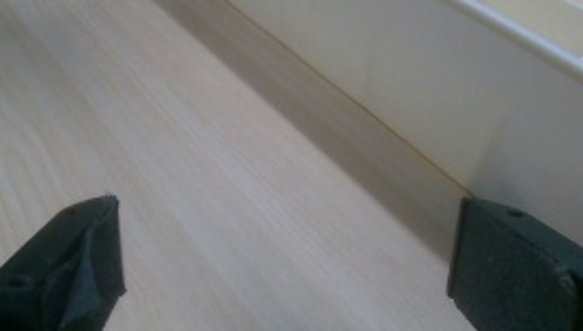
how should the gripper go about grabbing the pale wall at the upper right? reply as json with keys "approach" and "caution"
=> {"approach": "come from above with one finger on each side of the top edge", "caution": "close gently and don't scrape the surface below"}
Depth estimate for point (x=194, y=267), please.
=> 0.175 m
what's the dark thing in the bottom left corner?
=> a gripper finger
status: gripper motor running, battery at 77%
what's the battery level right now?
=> 77%
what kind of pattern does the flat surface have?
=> light wood grain
Okay, point (x=259, y=5) versus the box wall at (x=433, y=72): which one's closer to the camera?
=> the box wall at (x=433, y=72)
